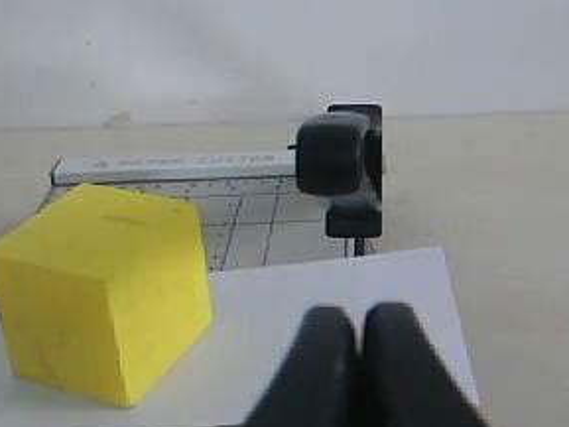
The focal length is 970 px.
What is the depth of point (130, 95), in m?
0.707
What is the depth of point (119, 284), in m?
0.366
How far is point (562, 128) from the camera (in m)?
0.665
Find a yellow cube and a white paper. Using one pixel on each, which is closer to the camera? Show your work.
Yellow cube: pixel (101, 278), depth ≈ 36.2 cm
White paper: pixel (223, 372), depth ≈ 39.8 cm
Compare the depths: 36.2 < 39.8
Answer: yellow cube
